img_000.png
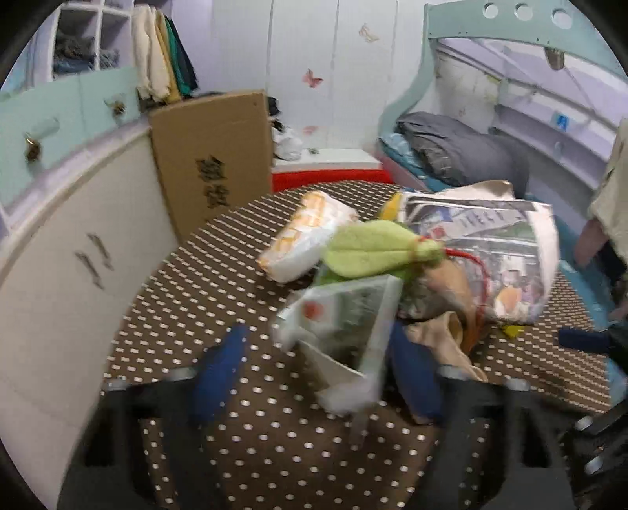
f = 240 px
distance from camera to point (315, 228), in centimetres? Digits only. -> 19.5
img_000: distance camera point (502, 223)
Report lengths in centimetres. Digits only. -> 13.8
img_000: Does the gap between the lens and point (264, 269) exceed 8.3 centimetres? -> Yes.
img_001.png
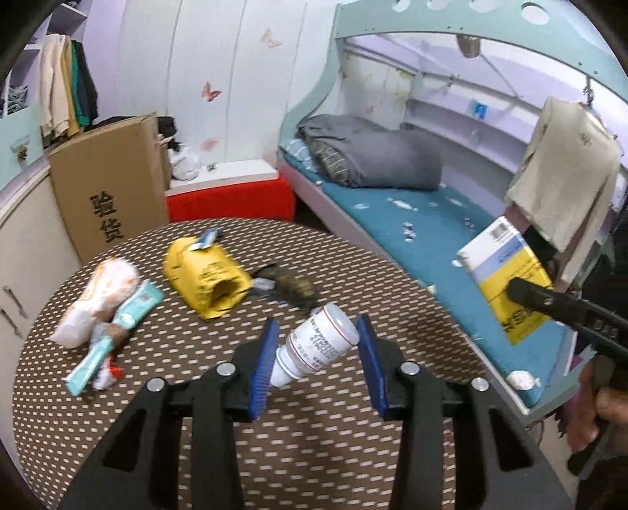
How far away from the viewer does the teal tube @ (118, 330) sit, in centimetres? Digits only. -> 16.2
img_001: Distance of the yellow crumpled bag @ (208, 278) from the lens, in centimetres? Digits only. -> 20.7
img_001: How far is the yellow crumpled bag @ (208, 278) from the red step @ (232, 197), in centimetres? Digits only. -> 120.5
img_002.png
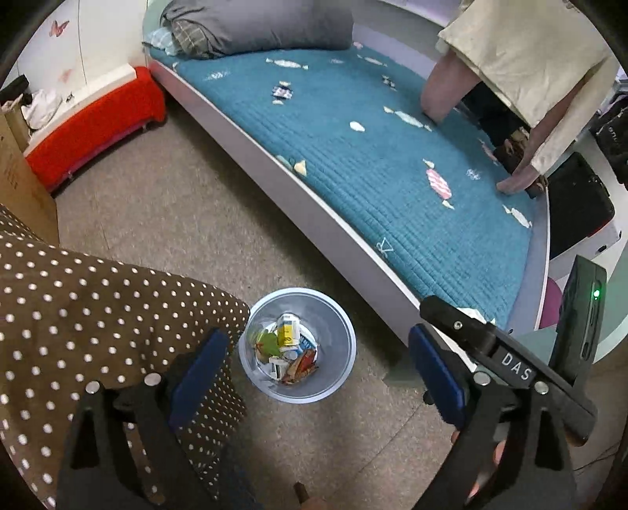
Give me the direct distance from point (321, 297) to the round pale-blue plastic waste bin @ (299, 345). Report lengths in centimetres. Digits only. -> 22.7
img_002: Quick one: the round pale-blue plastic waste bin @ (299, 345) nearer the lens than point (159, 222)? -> Yes.
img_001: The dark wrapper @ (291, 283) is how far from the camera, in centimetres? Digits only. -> 24.9
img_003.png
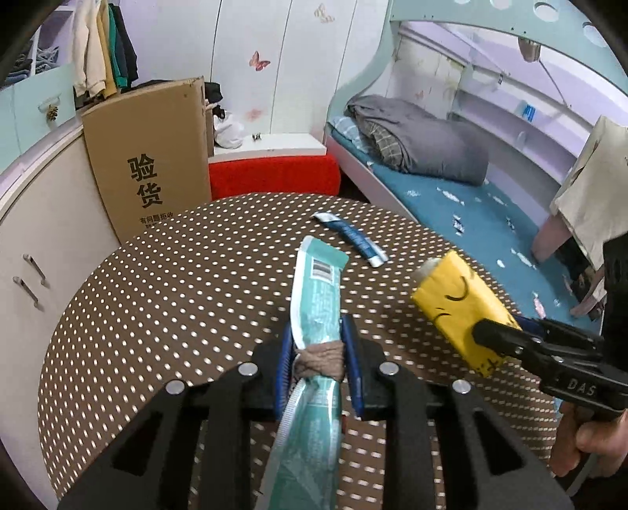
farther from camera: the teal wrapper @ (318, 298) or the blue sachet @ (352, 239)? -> blue sachet
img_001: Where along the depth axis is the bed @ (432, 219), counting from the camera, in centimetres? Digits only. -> 112.3
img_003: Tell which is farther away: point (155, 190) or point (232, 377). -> point (155, 190)
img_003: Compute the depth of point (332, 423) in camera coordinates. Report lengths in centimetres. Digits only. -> 8.2
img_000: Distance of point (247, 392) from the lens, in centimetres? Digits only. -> 13.7
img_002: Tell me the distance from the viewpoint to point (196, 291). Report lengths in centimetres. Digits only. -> 19.2
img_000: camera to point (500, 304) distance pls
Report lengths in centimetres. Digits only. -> 11.5
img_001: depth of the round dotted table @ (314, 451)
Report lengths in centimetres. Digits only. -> 14.2
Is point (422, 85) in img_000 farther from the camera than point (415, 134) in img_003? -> Yes.
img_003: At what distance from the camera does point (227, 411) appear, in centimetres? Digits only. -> 6.1
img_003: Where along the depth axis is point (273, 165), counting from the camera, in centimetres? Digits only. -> 122.7
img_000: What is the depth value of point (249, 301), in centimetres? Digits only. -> 19.3
